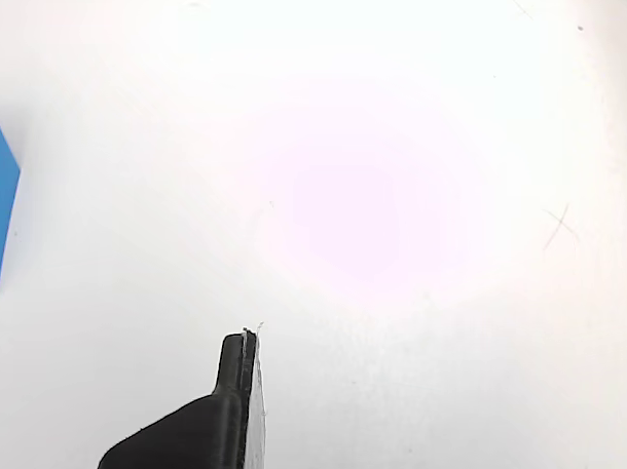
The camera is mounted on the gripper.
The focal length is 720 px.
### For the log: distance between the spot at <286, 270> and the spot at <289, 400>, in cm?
Roughly 5.0 centimeters.

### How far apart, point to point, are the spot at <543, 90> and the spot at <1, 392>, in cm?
Close to 27.5 centimeters.

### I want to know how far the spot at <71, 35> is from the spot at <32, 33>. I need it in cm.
Around 2.1 centimeters.

